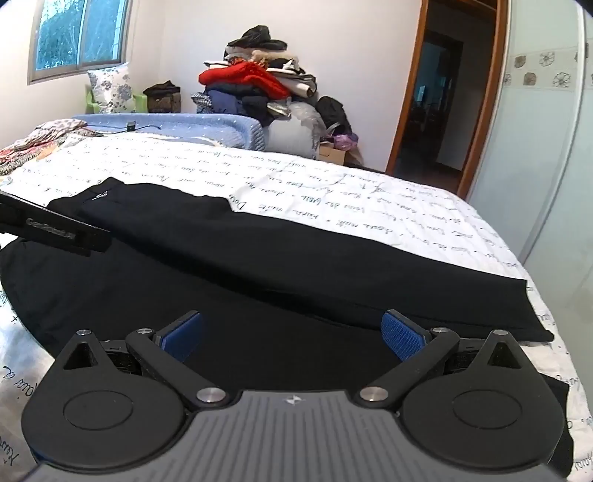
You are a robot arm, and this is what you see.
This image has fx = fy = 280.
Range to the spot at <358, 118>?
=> 225.7 centimeters from the camera.
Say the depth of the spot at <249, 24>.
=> It's about 196.2 centimeters away.
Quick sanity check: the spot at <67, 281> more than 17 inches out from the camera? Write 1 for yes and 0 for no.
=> 0
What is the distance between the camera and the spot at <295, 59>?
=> The camera is 194.5 centimeters from the spot at <295, 59>.
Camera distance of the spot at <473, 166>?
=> The depth is 126.3 centimeters.
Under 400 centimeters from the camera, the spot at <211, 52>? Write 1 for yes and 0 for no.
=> 1
